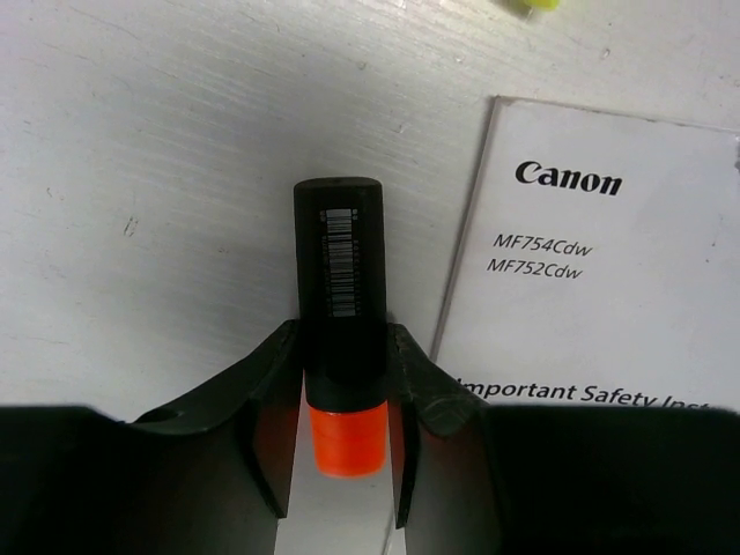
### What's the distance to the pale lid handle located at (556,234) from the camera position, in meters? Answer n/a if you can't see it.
n/a

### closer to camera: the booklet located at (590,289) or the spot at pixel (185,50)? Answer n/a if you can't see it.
spot at pixel (185,50)

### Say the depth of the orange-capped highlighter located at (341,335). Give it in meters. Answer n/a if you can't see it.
0.135

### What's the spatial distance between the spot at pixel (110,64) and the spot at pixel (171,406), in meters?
0.086

